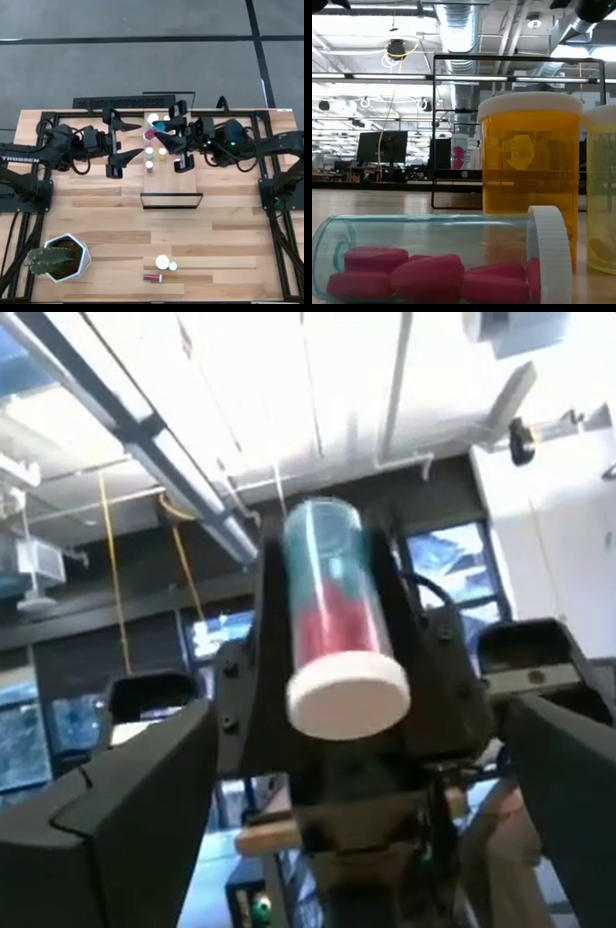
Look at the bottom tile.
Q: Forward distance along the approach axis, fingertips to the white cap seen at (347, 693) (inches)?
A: 0.4 inches.
